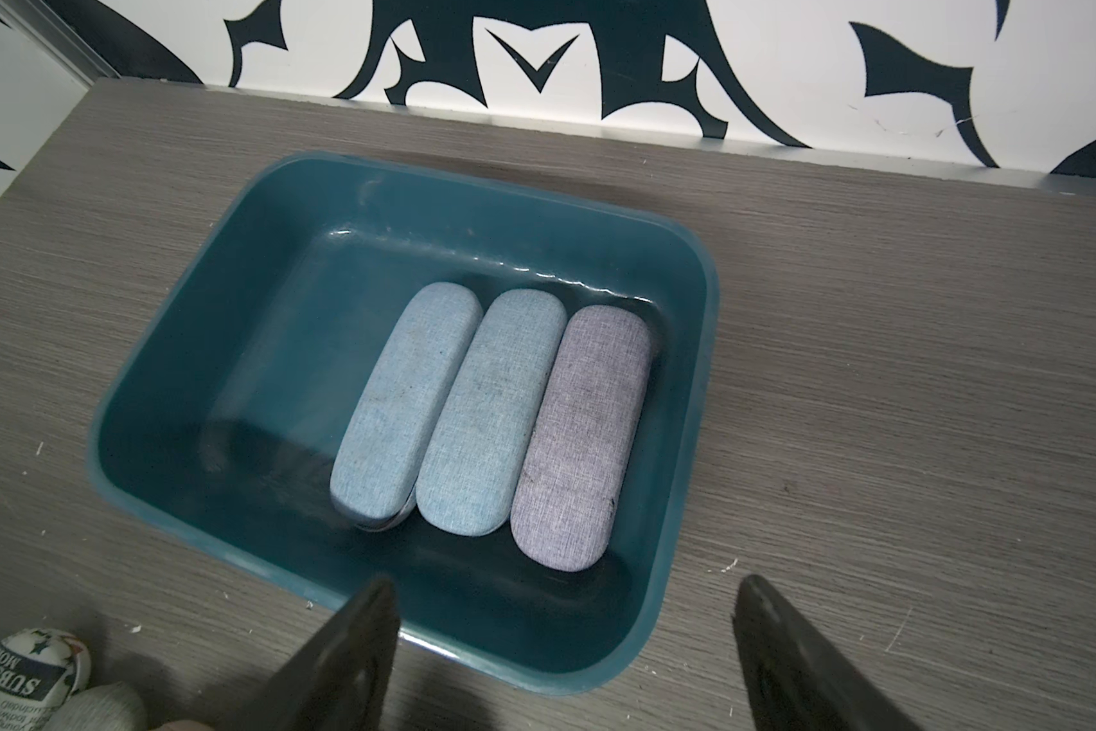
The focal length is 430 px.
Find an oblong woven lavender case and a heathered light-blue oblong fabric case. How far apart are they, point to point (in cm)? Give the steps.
Oblong woven lavender case: at (563, 512), depth ≈ 24.2 cm
Heathered light-blue oblong fabric case: at (383, 445), depth ≈ 26.9 cm
Difference across the image ≈ 11.6 cm
Depth difference = 26.9 − 24.2 = 2.7 cm
Total distance = √(difference across the image² + depth difference²) = √(11.6² + 2.7²) = 11.9 cm
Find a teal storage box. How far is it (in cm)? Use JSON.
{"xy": [225, 411], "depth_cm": 31.7}
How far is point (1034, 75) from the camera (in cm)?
30.7
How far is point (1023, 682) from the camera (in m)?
0.227
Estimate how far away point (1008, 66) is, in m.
0.306
